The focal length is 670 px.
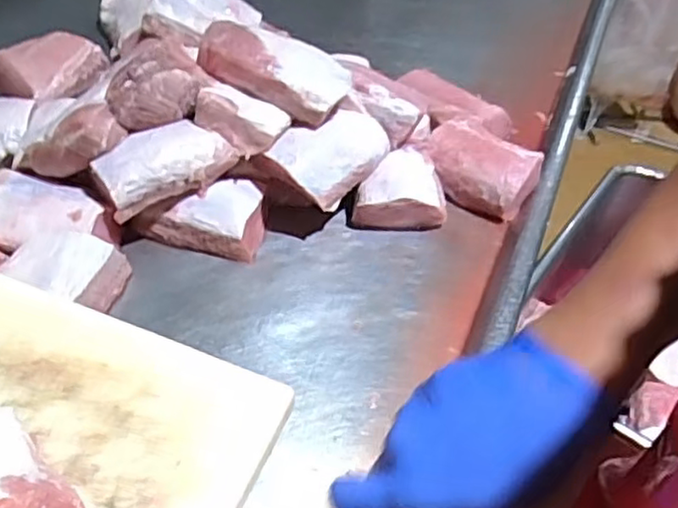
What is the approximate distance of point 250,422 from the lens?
46.3 cm

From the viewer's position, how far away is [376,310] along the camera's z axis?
2.634 feet

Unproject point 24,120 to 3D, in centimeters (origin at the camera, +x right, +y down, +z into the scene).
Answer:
(-43.6, -18.5, 91.8)

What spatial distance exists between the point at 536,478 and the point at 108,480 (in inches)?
10.51

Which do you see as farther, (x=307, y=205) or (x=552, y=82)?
(x=552, y=82)

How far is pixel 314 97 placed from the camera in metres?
0.841

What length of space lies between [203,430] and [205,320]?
29.4cm

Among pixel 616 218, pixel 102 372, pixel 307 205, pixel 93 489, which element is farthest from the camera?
pixel 616 218

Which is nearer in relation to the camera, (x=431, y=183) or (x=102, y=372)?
(x=102, y=372)

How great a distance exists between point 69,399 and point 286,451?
249 mm

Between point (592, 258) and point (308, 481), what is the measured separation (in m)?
1.026

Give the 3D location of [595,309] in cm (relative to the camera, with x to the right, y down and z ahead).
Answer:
(12.2, 2.7, 33.3)

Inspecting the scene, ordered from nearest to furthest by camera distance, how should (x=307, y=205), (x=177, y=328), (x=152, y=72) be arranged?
1. (x=177, y=328)
2. (x=152, y=72)
3. (x=307, y=205)

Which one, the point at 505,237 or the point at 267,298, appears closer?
the point at 267,298

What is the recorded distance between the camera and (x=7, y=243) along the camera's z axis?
0.772 metres

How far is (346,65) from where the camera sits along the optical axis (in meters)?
0.928

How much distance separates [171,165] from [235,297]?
0.563 feet

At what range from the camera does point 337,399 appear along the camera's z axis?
695 mm

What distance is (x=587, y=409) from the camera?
1.020ft

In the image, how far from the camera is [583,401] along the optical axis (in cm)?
31.2

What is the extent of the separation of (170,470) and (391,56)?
1.051 m

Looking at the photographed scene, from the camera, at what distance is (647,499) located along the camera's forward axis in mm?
253

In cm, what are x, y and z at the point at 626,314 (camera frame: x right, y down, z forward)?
(13.6, 2.9, 33.0)
